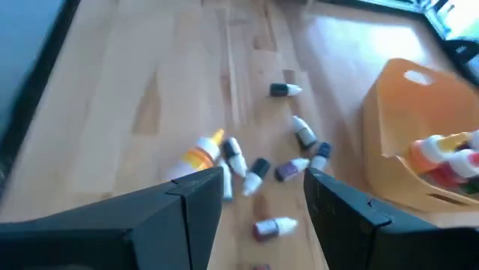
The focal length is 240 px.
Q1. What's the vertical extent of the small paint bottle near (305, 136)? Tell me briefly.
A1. Its top is 1.9 cm up.

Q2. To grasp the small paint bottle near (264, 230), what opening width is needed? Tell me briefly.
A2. roughly 1.8 cm

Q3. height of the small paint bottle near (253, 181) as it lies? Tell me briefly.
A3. It stands 1.6 cm high.

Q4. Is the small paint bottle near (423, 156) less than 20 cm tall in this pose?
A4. Yes

